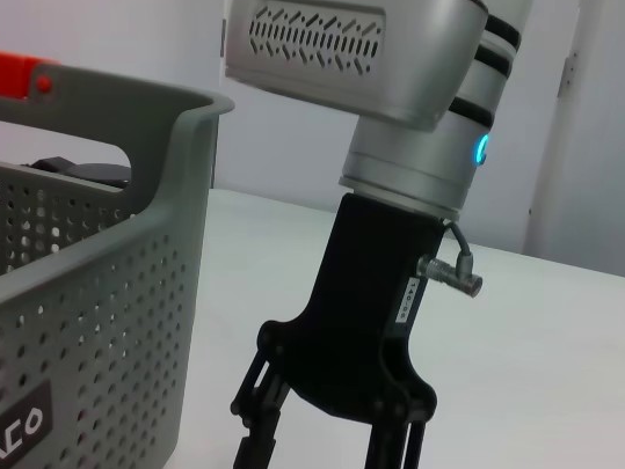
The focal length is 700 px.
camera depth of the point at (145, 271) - 29.1 centimeters.
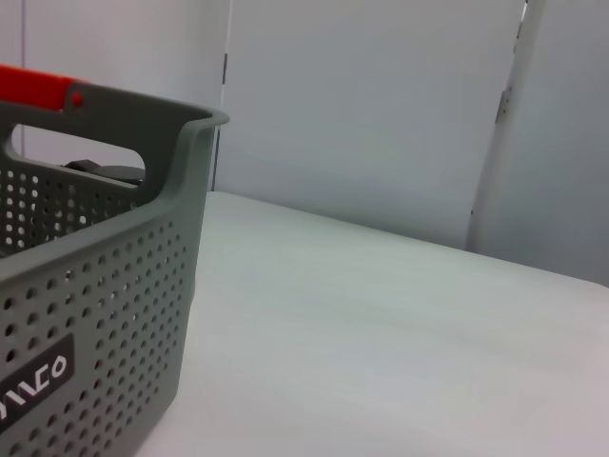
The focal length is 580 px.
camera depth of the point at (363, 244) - 78.0 centimeters.
